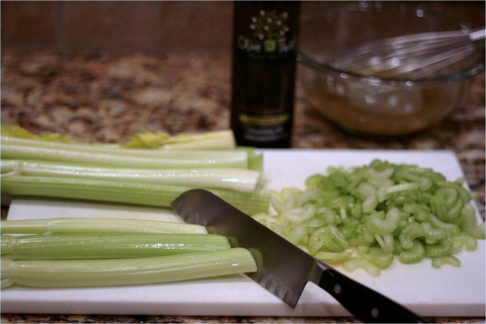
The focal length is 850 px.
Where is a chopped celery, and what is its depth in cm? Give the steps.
Location: (377, 214)
Edge pixels: (260, 214), (483, 224)
Size in the image = √((483 − 260)² + (224 − 214)²) = 223 px
Physical size ≈ 23.9 cm
Depth = focal length × physical size ÷ size in the image = 850 × 23.9 ÷ 223 = 91.1 cm
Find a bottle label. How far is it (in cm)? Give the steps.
Location: (267, 34)
Edge pixels: (237, 42), (288, 27)
Size in the image = √((288 − 237)² + (42 − 27)²) = 53 px
Physical size ≈ 6.4 cm
Depth = focal length × physical size ÷ size in the image = 850 × 6.4 ÷ 53 = 102.6 cm
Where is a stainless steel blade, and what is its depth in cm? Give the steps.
Location: (255, 238)
Edge pixels: (183, 193), (306, 282)
Size in the image = √((306 − 183)² + (282 − 193)²) = 152 px
Physical size ≈ 14.9 cm
Depth = focal length × physical size ÷ size in the image = 850 × 14.9 ÷ 152 = 83.3 cm
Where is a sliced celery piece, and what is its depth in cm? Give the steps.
Location: (333, 255)
Edge pixels: (314, 255), (352, 254)
Size in the image = √((352 − 314)² + (255 − 254)²) = 38 px
Physical size ≈ 3.9 cm
Depth = focal length × physical size ÷ size in the image = 850 × 3.9 ÷ 38 = 87.2 cm
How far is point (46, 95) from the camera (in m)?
1.246
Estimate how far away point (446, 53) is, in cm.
117.8
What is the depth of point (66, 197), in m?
0.934
